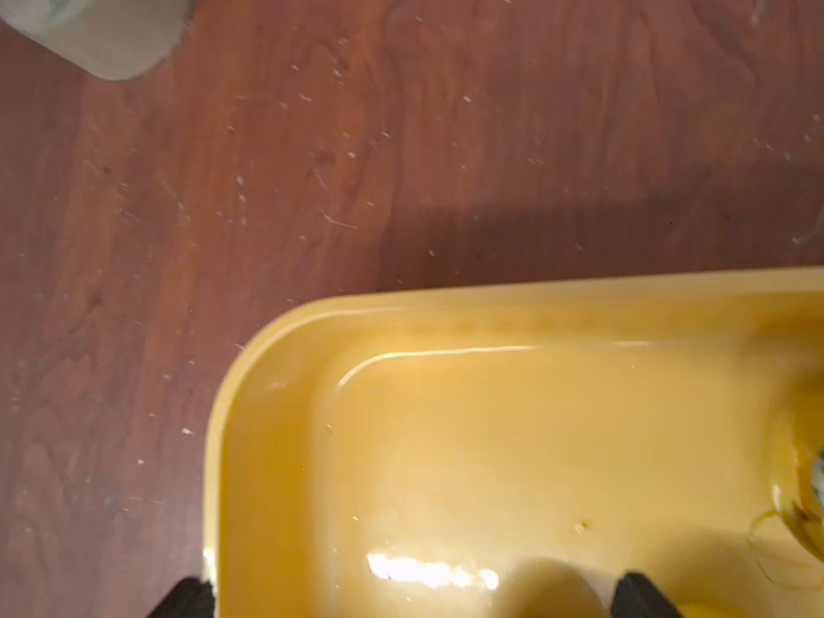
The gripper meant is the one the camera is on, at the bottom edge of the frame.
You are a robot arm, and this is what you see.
Along the gripper's pointing direction, the yellow tray at x=469, y=451 lies ahead of the fingertips by 11.6 centimeters.
I need to move sideways to line up with the yellow tray at x=469, y=451, and the move is 1.9 centimeters to the right.
